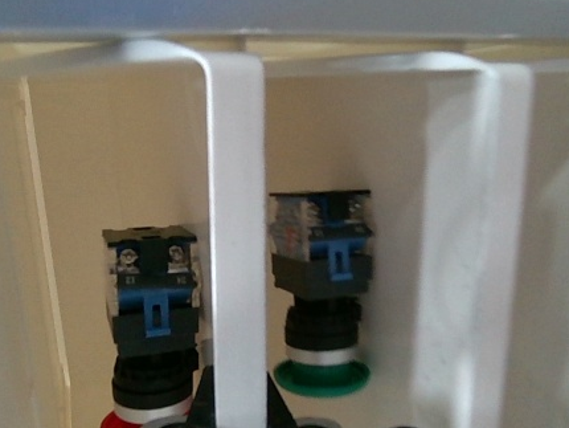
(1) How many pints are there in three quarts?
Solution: There are six pints in three quarts.
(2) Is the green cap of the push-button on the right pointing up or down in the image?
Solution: The green cap is pointing down in the image.
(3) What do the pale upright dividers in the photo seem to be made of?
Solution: They seem to be made of smooth plastic or painted metal.
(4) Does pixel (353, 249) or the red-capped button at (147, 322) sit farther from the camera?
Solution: pixel (353, 249)
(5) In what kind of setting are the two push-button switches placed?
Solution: They are in a pale space split into sections by whitish dividers, like a rack or compartmented bin.
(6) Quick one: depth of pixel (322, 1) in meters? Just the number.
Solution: 0.105
